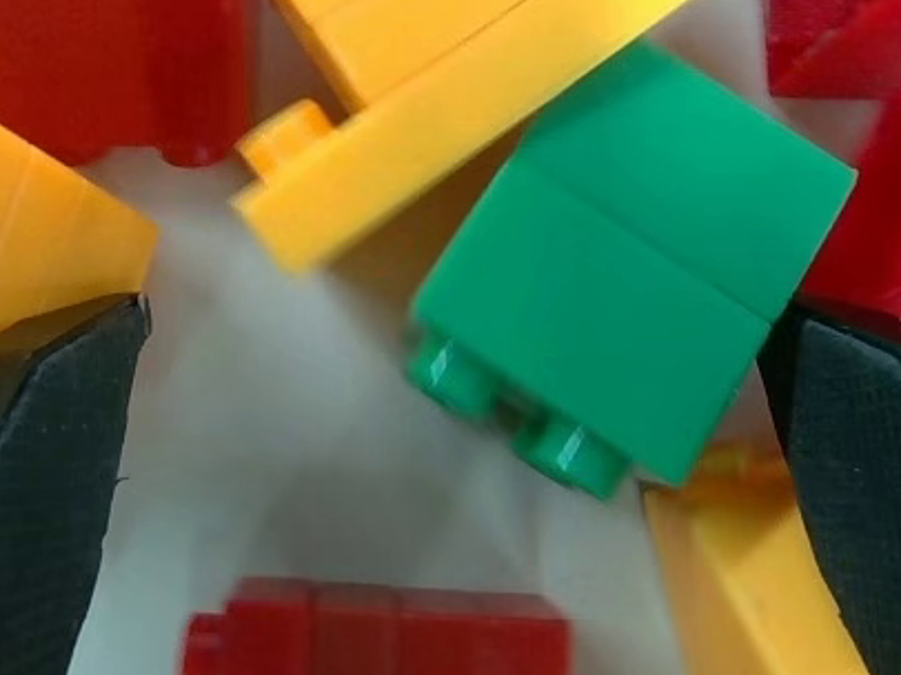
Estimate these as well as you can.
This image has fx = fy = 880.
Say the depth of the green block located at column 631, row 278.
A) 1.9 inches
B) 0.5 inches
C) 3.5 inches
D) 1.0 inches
C)
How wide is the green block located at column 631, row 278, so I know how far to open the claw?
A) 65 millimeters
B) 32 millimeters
B)
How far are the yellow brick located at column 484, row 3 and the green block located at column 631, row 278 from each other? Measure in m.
0.032 meters.
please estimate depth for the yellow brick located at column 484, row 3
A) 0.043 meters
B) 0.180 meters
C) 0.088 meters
C)
